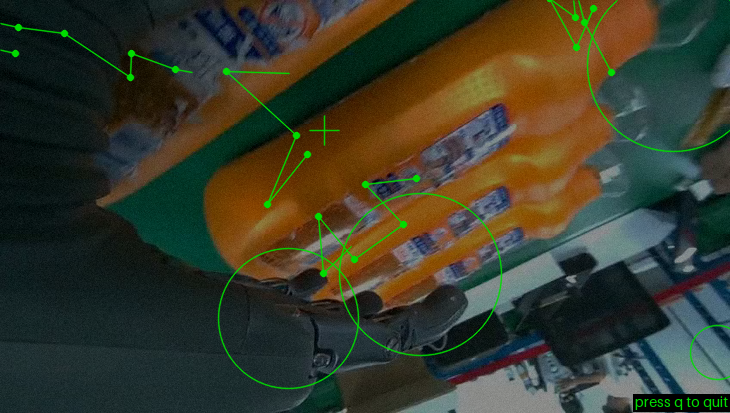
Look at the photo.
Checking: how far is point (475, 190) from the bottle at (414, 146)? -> 81 mm.
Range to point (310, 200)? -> 187 mm.
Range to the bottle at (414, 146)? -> 179 mm.
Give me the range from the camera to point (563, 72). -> 168 mm.
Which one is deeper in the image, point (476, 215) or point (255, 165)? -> Point (476, 215).
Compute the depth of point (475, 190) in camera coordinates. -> 242 mm.
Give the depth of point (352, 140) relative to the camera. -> 180 mm.
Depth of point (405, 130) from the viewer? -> 176 mm.
